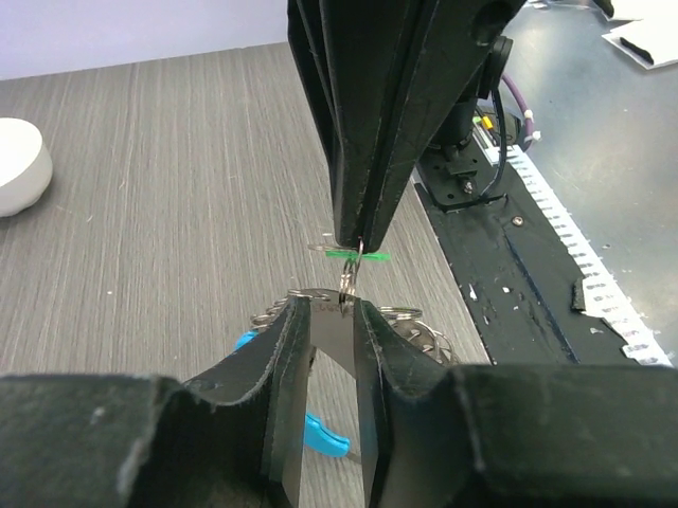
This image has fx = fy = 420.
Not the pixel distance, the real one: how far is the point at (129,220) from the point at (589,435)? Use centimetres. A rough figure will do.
The distance is about 43 cm.
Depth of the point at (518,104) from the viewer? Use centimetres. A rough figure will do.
The depth is 47 cm.
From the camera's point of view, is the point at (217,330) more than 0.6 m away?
No.
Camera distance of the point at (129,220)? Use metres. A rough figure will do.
Looks like 0.40 m.
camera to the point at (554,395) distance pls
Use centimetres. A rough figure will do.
Close to 3 cm.
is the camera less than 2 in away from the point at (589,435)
Yes.
